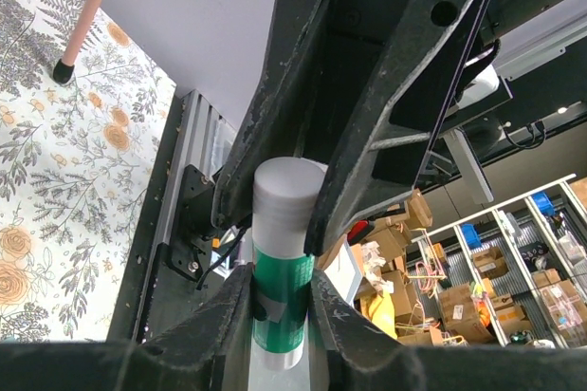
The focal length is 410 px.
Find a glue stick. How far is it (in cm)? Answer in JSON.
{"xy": [287, 182], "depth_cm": 10.6}
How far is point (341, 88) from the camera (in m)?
0.162
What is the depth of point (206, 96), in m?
0.809
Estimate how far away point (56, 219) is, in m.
0.416
